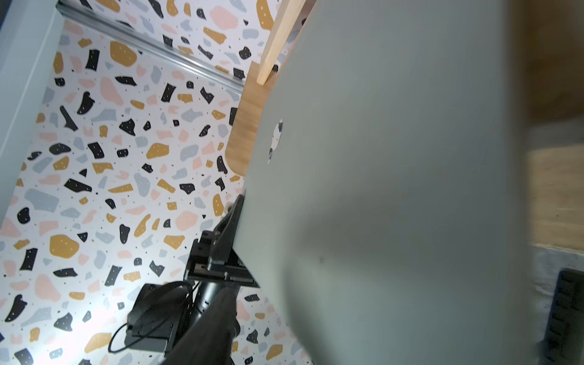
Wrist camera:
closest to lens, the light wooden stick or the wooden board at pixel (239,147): the light wooden stick
